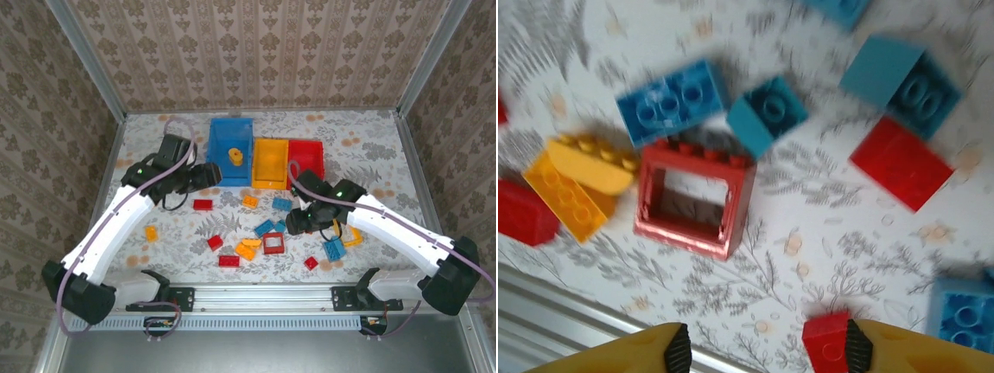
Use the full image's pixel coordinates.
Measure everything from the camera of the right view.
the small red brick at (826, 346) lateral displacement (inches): right 1.6
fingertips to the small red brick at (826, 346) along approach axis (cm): 8.7
